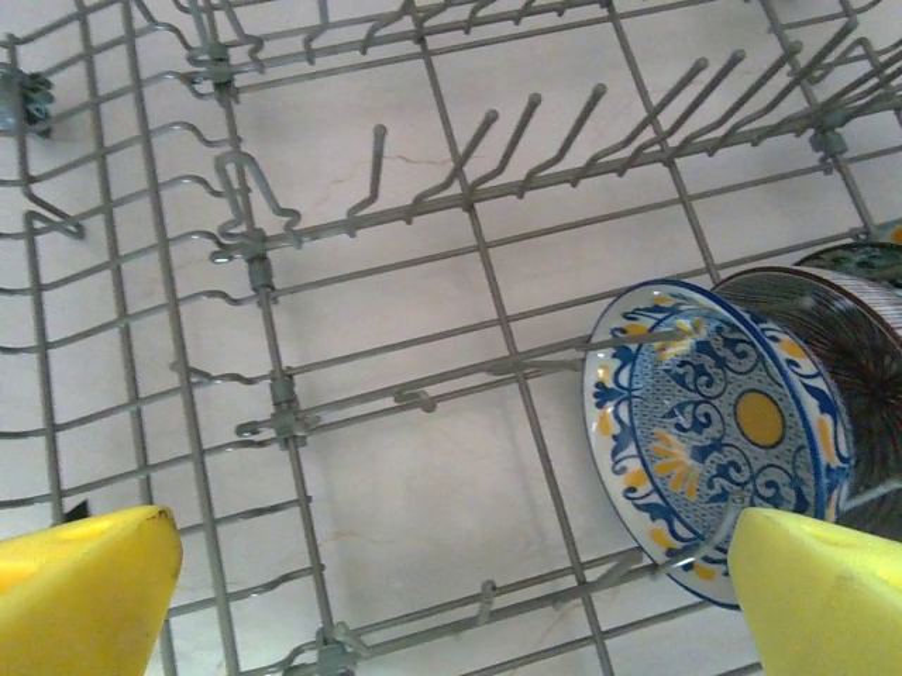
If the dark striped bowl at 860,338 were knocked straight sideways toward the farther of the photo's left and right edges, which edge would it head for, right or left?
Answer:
Left
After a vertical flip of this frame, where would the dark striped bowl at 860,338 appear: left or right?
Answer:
Right
